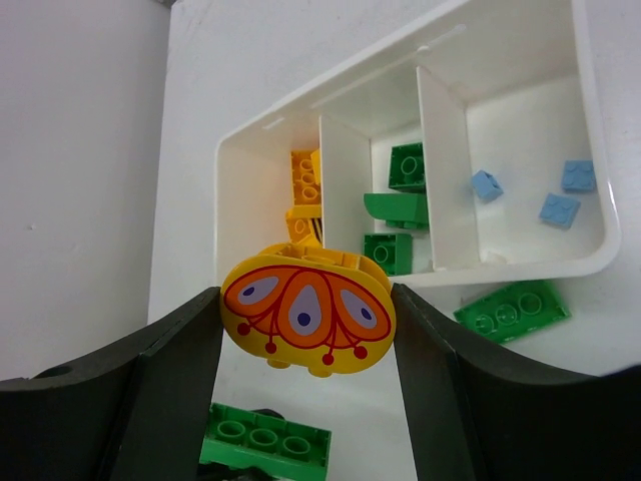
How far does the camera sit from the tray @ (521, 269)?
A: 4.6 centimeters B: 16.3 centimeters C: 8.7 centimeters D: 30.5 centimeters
B

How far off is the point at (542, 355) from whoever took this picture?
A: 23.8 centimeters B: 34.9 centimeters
A

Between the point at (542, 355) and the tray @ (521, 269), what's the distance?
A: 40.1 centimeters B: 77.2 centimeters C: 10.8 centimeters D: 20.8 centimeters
C

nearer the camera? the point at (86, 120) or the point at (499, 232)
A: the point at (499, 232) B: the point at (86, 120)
A

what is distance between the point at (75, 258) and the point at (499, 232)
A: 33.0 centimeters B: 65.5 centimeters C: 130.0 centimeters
B

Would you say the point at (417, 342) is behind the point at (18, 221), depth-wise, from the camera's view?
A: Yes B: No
B

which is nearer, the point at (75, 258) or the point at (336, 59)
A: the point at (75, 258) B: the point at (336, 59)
B

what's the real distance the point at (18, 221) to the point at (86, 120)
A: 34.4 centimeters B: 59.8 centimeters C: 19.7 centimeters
C

